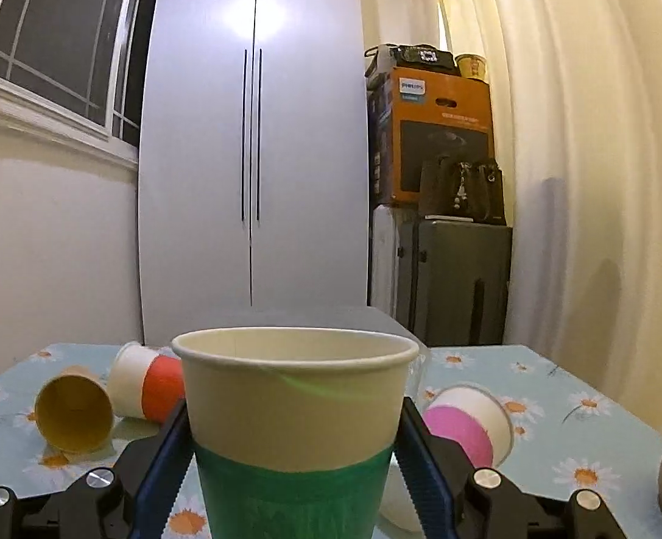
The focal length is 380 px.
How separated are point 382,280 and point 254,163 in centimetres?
71.7

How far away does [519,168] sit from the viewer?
1092 mm

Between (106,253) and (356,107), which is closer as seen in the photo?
(106,253)

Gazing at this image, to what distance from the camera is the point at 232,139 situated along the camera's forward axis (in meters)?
1.490

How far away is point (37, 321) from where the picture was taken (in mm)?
783

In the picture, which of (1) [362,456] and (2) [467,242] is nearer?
(1) [362,456]

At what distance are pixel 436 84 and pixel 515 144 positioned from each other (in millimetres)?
394

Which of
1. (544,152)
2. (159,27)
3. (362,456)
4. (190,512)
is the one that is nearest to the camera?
(362,456)

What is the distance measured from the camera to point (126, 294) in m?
1.406

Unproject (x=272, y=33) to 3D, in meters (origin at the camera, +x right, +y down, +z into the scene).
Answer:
(-0.232, -1.095, 1.459)

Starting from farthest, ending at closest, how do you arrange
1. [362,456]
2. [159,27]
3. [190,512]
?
[159,27], [190,512], [362,456]

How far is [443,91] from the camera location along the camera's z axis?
128.1 centimetres

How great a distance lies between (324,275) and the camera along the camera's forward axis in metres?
1.600

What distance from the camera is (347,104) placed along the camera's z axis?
153.6cm

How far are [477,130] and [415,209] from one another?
0.422m

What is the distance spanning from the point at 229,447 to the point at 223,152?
5.159 feet

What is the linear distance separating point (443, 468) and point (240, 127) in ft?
5.276

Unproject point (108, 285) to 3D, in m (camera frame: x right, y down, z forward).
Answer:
(-0.840, 0.040, 1.239)

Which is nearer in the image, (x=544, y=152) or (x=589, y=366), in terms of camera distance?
(x=589, y=366)

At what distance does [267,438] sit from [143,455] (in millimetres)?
35

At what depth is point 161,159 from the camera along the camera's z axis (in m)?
1.458

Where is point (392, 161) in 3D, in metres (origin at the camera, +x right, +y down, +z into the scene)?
(0.232, -0.401, 1.344)

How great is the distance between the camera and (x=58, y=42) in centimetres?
79.9
